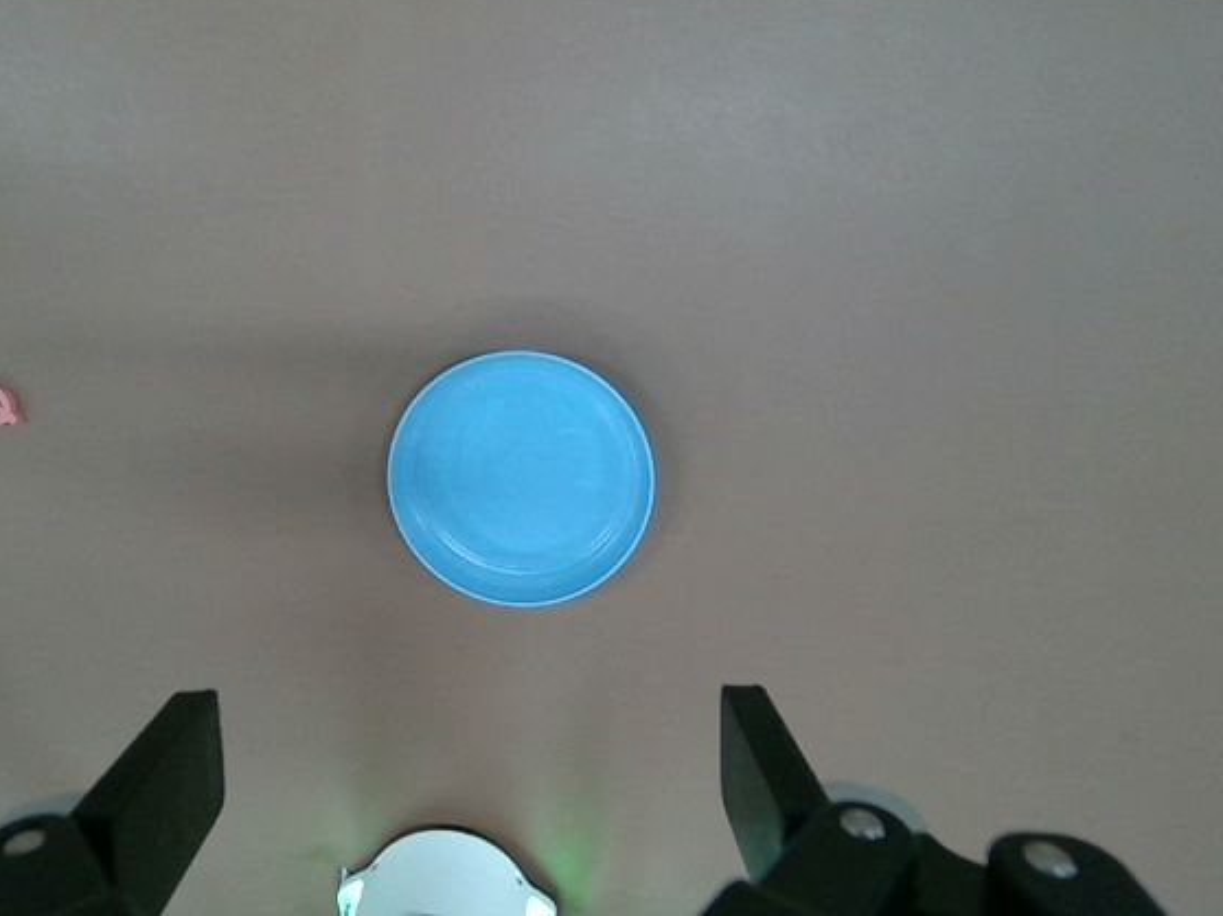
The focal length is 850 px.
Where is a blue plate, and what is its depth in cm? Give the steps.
Pixel: (518, 476)
Endpoints: (427, 385), (613, 571)
Size in the image = √((613 - 427)² + (571 - 385)²) = 263 px
Physical size ≈ 19.9 cm
Depth = focal length × physical size / size in the image = 850 × 19.9 / 263 = 64.3 cm
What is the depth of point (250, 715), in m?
0.711
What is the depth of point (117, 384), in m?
0.659
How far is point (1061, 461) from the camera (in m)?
0.626
